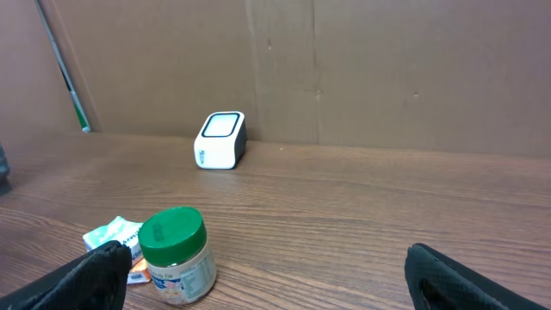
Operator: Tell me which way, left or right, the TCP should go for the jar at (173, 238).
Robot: Left.
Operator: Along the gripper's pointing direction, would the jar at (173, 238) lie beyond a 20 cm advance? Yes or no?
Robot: No.
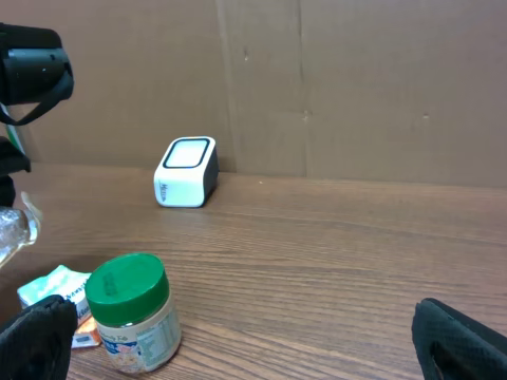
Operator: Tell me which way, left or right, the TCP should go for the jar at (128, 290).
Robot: Left.
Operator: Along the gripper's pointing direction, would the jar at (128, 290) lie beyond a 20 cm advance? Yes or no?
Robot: No.
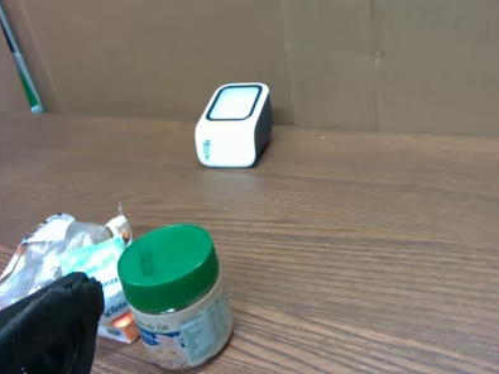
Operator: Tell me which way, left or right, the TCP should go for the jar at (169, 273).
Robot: Left.
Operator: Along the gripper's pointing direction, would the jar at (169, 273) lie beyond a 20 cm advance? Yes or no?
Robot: No.
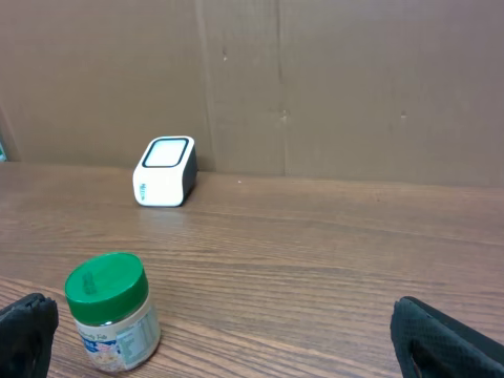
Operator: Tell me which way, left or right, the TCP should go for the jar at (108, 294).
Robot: Left.
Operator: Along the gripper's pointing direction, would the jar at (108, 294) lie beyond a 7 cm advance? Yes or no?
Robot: Yes.
